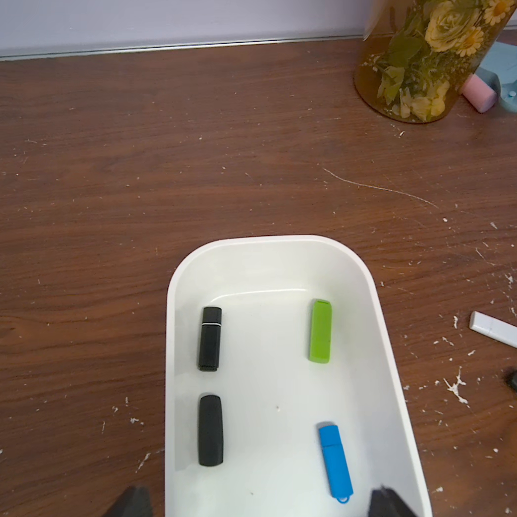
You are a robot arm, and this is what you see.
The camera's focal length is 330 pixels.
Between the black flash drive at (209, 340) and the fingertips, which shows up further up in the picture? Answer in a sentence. The black flash drive at (209, 340) is further up in the picture.
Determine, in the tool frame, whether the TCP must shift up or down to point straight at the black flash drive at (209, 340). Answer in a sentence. For pointing at the black flash drive at (209, 340), the required vertical shift in the end effector's frame is down.
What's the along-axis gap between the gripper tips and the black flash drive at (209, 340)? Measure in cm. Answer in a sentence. To be level with the black flash drive at (209, 340), the gripper must still advance 18.8 centimeters.
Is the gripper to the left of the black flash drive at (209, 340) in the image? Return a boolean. false
